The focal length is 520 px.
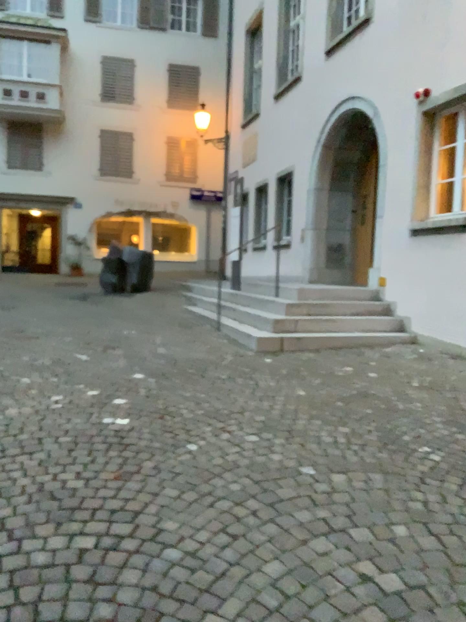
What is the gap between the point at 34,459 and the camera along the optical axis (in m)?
3.01

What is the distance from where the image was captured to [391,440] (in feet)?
11.2

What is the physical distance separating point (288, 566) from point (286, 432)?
139cm

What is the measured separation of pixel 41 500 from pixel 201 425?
4.16 ft

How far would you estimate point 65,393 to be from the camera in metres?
4.15

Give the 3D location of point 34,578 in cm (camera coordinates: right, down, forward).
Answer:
(-76, 105, 200)

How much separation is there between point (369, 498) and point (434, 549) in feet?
1.46

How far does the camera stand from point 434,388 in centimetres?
447

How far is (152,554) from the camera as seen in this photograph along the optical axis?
7.14 ft

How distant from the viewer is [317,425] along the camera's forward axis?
3633 millimetres

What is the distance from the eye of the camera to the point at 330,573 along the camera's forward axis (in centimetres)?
208

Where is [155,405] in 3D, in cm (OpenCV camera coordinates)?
(-58, 77, 394)

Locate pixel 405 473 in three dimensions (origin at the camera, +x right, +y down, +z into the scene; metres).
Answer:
(0.97, 0.95, 2.93)

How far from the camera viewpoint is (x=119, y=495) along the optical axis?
8.60ft

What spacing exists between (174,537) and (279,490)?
651mm

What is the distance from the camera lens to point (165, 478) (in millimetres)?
2814
